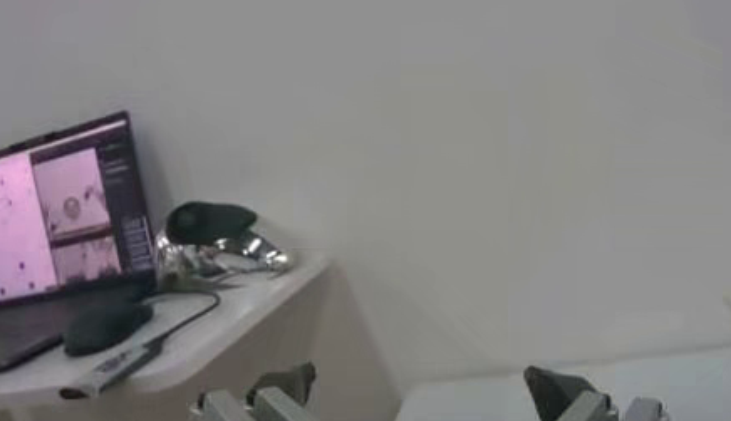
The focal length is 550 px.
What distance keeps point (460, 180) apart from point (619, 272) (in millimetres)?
227

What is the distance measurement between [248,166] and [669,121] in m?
0.537

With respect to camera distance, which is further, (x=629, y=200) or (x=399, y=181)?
(x=399, y=181)

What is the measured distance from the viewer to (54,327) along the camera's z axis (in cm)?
66.4

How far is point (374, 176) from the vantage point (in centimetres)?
73.2

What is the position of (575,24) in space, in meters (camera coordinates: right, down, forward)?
(0.242, -0.213, 0.634)

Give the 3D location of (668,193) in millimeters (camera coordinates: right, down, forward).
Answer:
(356, -20, 629)

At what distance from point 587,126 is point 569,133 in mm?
22

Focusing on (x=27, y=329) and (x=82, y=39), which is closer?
(x=27, y=329)

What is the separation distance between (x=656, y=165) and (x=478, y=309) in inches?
10.97

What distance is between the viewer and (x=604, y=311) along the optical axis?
66.8 cm

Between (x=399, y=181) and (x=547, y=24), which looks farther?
(x=399, y=181)

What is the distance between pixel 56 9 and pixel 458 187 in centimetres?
63.0

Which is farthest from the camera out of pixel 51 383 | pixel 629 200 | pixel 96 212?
pixel 96 212

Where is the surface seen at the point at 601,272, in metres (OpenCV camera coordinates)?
(0.292, 0.077, 0.664)

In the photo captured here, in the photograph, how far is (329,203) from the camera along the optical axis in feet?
2.481

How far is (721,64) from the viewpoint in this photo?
595mm

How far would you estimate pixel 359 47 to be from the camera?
2.337ft

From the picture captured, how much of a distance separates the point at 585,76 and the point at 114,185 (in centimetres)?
65.1

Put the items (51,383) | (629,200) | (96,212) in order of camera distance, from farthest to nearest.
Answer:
(96,212) → (629,200) → (51,383)

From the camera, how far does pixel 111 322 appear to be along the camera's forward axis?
57.0cm

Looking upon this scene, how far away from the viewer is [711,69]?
0.599 m

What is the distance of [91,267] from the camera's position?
838 millimetres
